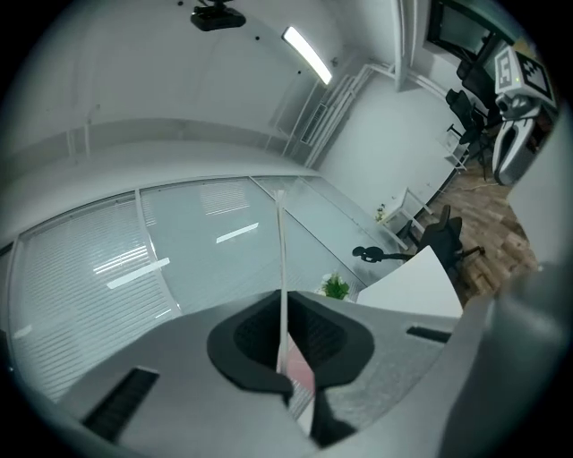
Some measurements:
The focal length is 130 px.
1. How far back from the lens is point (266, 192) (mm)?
1427 mm
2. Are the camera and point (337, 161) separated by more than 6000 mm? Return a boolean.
False
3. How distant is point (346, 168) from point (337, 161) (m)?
0.317 m
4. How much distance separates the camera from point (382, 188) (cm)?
264.7 cm
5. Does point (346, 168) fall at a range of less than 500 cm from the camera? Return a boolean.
True
